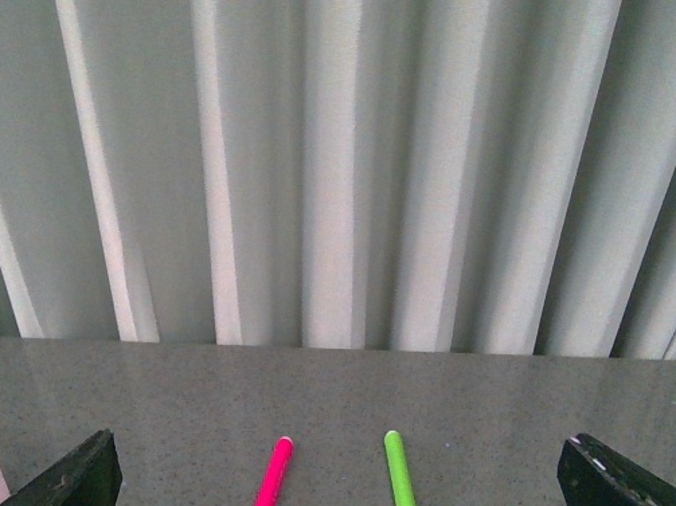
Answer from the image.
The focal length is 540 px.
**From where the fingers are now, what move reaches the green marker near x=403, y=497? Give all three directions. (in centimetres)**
8.4 right, 25.9 down, 22.5 forward

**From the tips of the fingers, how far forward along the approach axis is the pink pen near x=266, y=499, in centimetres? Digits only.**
22.4

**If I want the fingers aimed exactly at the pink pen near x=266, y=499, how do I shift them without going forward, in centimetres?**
2.5 left, 26.1 down

